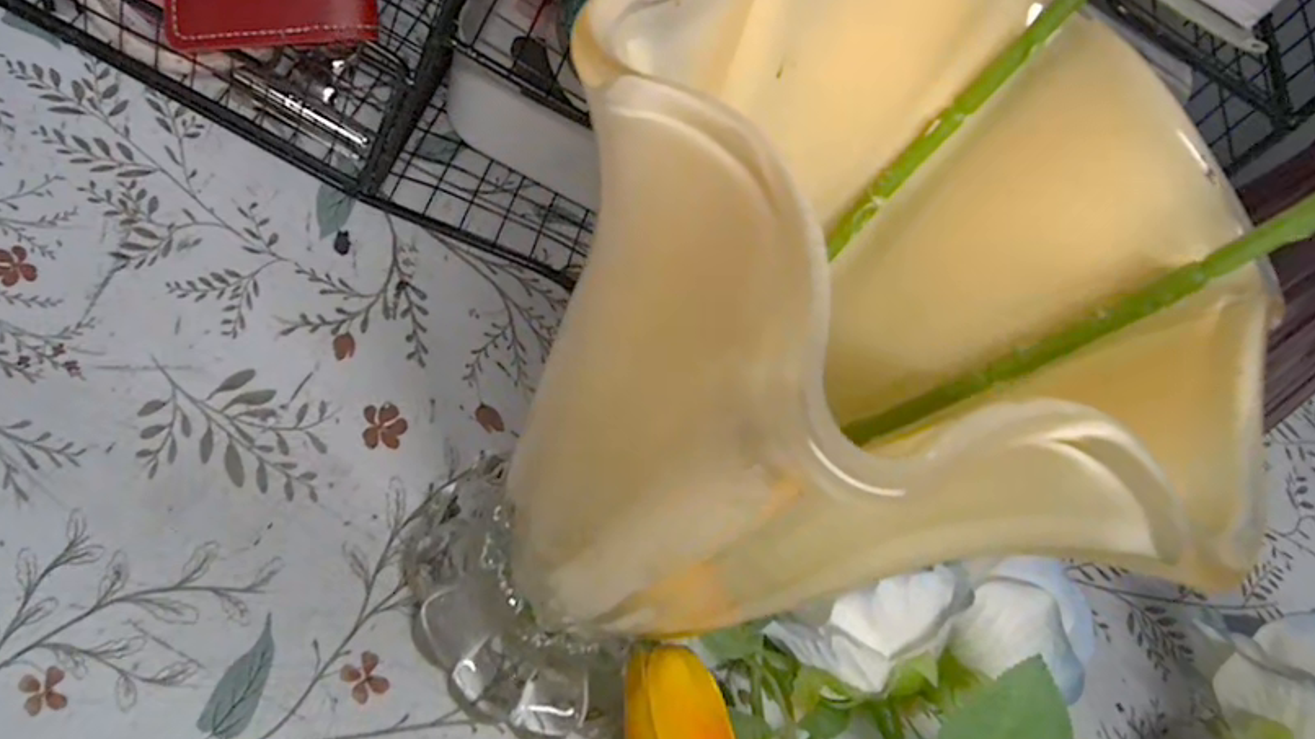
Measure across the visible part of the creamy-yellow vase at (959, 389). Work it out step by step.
Real span ≈ 12.2 cm
Opposite edges: (583, 273), (1261, 482)
Span in the image = √((1261 − 583)² + (482 − 273)²) = 709 px
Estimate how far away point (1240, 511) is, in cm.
18.1
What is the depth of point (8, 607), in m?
0.303
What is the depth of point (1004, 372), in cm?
24.8
